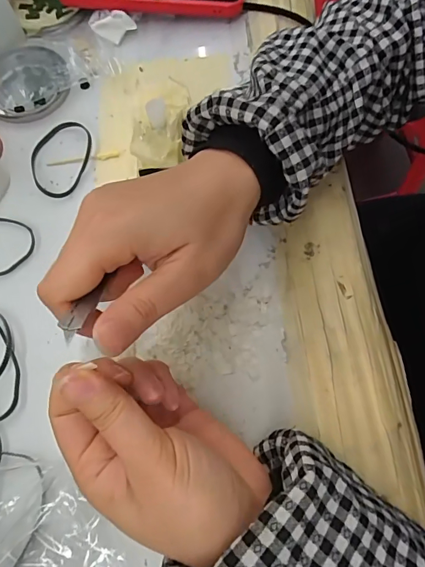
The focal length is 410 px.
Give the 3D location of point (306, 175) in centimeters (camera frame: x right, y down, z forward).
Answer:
(5.0, -5.7, 21.9)

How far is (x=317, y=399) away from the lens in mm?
256

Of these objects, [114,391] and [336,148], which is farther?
[336,148]

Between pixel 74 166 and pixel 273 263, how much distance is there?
0.589ft

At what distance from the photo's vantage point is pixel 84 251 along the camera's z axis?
7.42 inches

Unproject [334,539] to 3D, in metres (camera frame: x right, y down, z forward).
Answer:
(0.051, 0.106, 0.171)

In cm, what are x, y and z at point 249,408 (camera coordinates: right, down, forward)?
(2.3, 8.0, 26.3)

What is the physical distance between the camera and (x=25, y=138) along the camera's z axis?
342mm

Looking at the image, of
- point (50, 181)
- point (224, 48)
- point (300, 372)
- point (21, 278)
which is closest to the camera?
point (300, 372)

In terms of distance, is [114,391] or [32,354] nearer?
[114,391]

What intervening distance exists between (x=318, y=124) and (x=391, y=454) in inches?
7.96

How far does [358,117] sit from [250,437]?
0.700ft

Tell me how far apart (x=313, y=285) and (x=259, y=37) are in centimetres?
24.5

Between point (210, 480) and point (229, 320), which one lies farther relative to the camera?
point (229, 320)

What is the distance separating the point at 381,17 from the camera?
0.897 feet

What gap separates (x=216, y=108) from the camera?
229 mm

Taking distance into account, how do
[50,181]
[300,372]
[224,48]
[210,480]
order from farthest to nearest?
1. [224,48]
2. [50,181]
3. [300,372]
4. [210,480]

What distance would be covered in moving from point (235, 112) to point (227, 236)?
0.223ft

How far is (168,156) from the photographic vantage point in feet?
0.955

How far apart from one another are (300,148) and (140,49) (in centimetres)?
24.3

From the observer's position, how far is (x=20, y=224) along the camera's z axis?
31.2 centimetres

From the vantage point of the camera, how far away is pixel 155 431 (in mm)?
182

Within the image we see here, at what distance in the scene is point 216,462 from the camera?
7.23 inches
